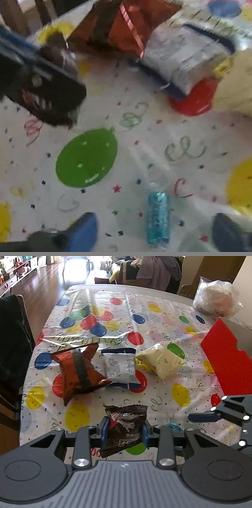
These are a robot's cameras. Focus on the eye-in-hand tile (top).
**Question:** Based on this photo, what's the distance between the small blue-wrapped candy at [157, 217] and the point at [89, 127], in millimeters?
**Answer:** 94mm.

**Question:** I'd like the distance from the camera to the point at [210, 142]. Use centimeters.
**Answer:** 21.0cm.

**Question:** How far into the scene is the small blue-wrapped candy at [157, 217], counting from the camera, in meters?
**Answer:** 0.170m.

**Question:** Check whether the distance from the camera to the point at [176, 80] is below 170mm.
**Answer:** No.

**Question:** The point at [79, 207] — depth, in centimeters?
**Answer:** 19.1cm.

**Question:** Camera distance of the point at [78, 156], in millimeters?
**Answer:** 215mm.

